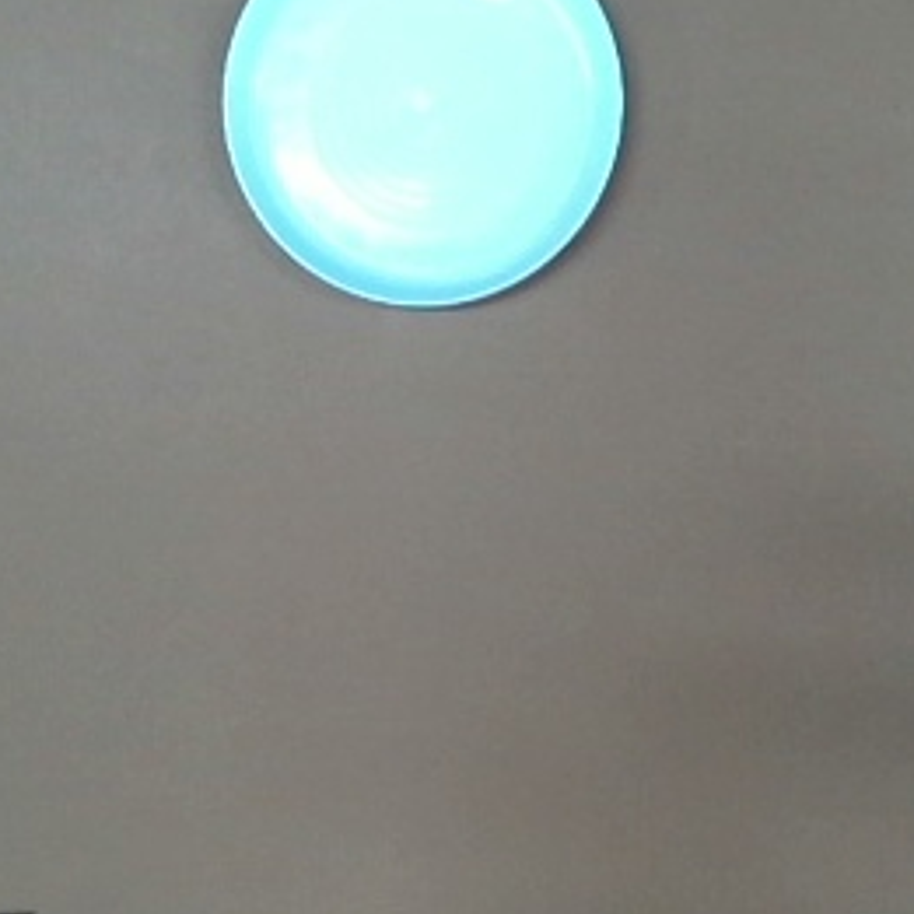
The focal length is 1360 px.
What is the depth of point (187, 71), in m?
0.64
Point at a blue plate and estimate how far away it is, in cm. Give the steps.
Location: (425, 99)
Endpoints: (222, 101), (625, 101)
Apparent size = 625 - 222 = 403 px
Physical size ≈ 18.7 cm
Depth = focal length * physical size / apparent size = 1360 * 18.7 / 403 = 63.1 cm
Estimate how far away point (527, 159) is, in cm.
63.8
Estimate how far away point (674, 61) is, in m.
0.64
